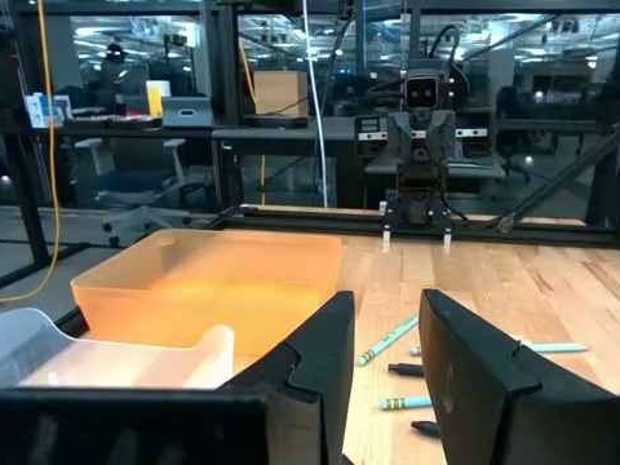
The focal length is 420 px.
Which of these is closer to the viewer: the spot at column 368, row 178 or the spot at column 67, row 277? The spot at column 368, row 178.
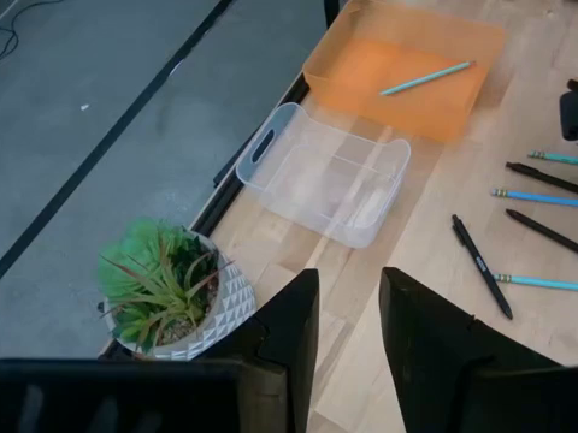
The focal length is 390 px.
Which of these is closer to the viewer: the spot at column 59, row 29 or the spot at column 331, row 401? The spot at column 331, row 401.
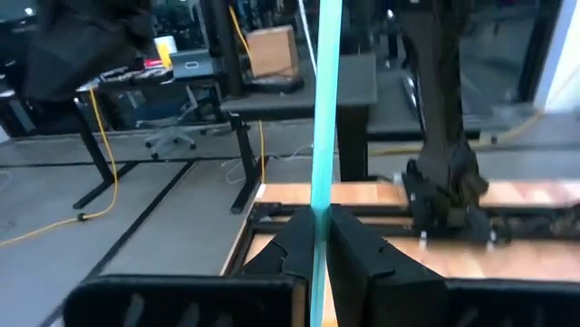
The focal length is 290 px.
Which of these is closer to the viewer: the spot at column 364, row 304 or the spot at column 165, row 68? The spot at column 364, row 304.
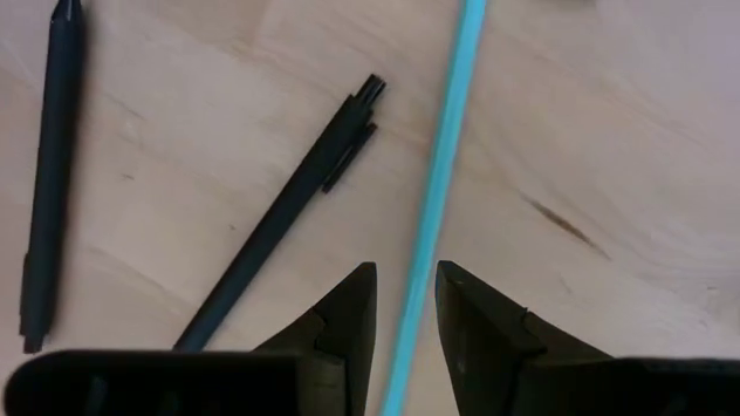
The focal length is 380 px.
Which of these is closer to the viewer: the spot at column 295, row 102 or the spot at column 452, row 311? The spot at column 452, row 311.
